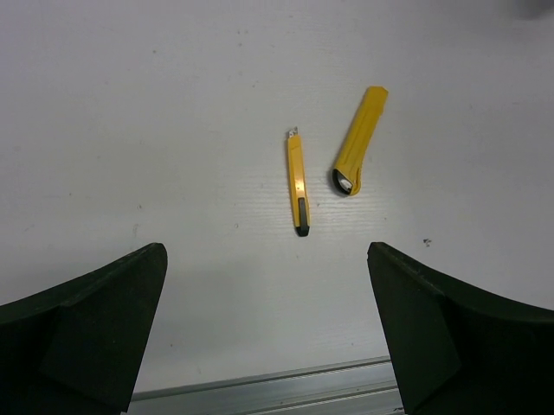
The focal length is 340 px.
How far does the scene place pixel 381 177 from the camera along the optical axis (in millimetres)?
358

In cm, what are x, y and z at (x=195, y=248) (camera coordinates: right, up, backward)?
(-7.9, -3.4, -31.7)

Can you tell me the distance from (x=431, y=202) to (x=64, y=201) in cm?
36.4

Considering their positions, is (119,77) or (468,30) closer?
(119,77)

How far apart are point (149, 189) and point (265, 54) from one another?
0.588 feet

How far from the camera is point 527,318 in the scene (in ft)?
0.203

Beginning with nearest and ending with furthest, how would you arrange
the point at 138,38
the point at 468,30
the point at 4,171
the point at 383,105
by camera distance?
the point at 4,171 < the point at 138,38 < the point at 383,105 < the point at 468,30

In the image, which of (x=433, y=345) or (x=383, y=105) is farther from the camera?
(x=383, y=105)

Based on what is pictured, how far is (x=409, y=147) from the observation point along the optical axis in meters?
0.367

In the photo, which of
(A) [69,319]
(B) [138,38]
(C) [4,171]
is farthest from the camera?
(B) [138,38]

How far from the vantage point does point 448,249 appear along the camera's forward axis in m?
0.367

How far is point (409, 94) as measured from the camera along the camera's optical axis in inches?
14.62

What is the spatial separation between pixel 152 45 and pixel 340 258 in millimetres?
278

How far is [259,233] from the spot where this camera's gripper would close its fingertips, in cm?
18.1

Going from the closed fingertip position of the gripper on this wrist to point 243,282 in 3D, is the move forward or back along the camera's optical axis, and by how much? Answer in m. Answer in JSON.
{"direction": "forward", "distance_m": 0.174}

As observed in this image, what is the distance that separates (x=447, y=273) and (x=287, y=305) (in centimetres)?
18.0

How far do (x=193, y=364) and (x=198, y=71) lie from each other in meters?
0.279

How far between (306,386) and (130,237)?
0.221 metres

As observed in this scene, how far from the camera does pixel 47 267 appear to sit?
29.3cm

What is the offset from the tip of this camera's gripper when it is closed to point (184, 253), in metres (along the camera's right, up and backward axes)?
(-0.082, -0.022, -0.166)

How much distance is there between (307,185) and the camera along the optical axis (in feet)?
1.123

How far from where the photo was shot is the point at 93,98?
309 mm

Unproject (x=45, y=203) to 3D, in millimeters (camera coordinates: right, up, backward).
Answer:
(-207, 8, -296)

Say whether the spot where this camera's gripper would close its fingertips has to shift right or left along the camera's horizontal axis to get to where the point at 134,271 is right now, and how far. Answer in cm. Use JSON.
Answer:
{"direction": "left", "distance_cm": 4.5}

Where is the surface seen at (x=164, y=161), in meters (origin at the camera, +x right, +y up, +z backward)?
(-0.108, 0.048, -0.317)

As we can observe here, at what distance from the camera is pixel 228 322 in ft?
1.045
